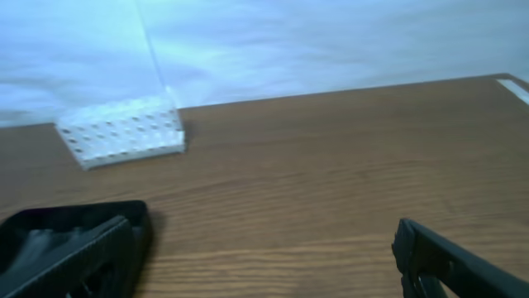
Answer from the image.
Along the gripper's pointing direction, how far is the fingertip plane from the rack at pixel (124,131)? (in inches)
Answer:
The rack at pixel (124,131) lies ahead of the gripper tips, along the gripper axis, by 11.7 inches.
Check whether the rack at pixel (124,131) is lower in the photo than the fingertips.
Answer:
No.
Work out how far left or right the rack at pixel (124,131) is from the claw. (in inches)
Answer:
The TCP must translate sideways to align with the rack at pixel (124,131), by 9.7 inches left.
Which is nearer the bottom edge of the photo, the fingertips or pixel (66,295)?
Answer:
Pixel (66,295) is closer to the bottom edge than the fingertips.
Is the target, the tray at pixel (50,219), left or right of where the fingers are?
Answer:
To bring the tool in line with the tray at pixel (50,219), nudge it left.
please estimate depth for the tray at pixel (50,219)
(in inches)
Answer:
The tray at pixel (50,219) has a depth from the camera of 13.4 inches.
